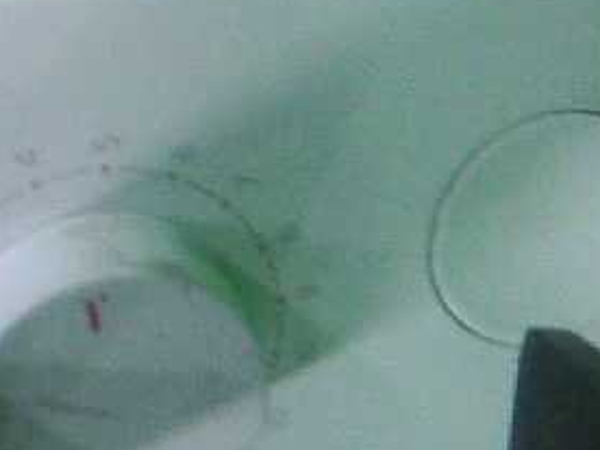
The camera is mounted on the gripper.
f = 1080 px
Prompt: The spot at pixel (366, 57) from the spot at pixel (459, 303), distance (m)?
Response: 0.038

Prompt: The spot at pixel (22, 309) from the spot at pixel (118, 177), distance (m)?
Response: 0.021

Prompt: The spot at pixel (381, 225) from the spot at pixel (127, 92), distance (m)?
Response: 0.038

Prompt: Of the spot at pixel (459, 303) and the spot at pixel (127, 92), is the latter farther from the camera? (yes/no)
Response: no

